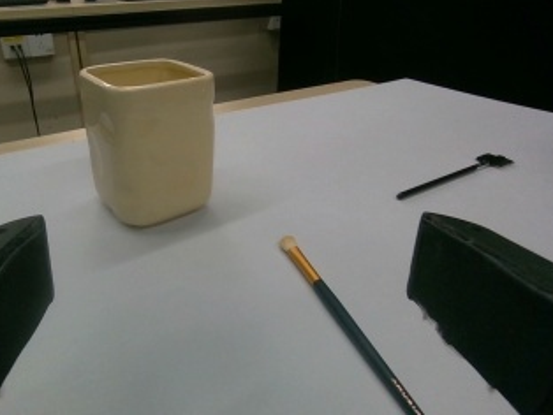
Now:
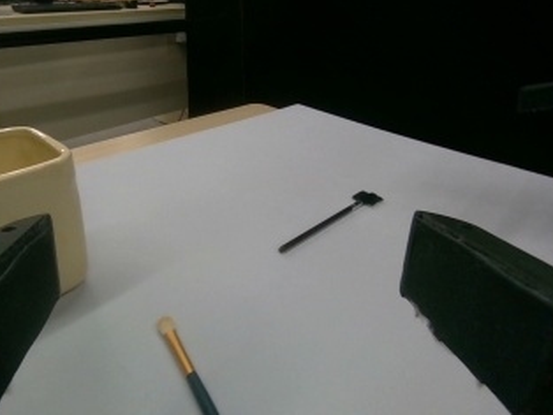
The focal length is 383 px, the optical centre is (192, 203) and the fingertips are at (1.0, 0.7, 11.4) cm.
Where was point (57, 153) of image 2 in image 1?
[201, 74]
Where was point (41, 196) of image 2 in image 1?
[186, 111]
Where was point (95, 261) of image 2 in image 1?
[214, 192]
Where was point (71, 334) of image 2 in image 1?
[196, 245]
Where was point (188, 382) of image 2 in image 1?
[315, 287]
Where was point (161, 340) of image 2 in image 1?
[284, 254]
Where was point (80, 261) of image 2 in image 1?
[206, 183]
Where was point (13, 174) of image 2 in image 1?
[168, 84]
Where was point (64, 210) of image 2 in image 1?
[202, 129]
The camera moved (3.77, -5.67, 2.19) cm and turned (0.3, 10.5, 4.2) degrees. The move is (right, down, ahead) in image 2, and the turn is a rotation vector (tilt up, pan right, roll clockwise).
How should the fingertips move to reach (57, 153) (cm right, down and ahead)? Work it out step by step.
In image 1: (201, 74)
Lens distortion: small
Without the rotation = (201, 74) rotated by (-0.3, -10.5, -4.2) degrees = (121, 77)
Disparity in y = 77 - 153 = -76 px
Pixels from centre = 77 - 203 = -126 px
Depth = (focal length * move down - pixels from centre * move ahead) / disparity = (383 * (-5.67) - (-126) * 2.19) / (-76) = (-2171.61 - (-275.94)) / (-76) = -1895.67 / (-76) = 24.9 cm
Right of the camera = (x - centre x) * depth / focal length = (57 - 192) * 24.9 / 383 = -8.8 cm
Down from the camera = (y - centre y) * depth / focal length = (153 - 203) * 24.9 / 383 = -3.3 cm
From the fingertips = (right, down, depth) - fingertips = (-8.8, -3.3, 24.9) - (1.0, 0.7, 11.4) = (-9.8, -4.0, 13.5) cm
If I closed now, would that point be between the fingertips? no
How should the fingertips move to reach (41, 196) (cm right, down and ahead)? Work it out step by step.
In image 1: (186, 111)
Lens distortion: small
Without the rotation = (186, 111) rotated by (-0.3, -10.5, -4.2) degrees = (108, 114)
Disparity in y = 114 - 196 = -82 px
Pixels from centre = 114 - 203 = -89 px
Depth = (focal length * move down - pixels from centre * move ahead) / disparity = (383 * (-5.67) - (-89) * 2.19) / (-82) = (-2171.61 - (-194.91)) / (-82) = -1976.7 / (-82) = 24.1 cm
Right of the camera = (x - centre x) * depth / focal length = (41 - 192) * 24.1 / 383 = -9.5 cm
Down from the camera = (y - centre y) * depth / focal length = (196 - 203) * 24.1 / 383 = -0.4 cm
From the fingertips = (right, down, depth) - fingertips = (-9.5, -0.4, 24.1) - (1.0, 0.7, 11.4) = (-10.5, -1.1, 12.7) cm
If I closed now, would that point be between the fingertips? no
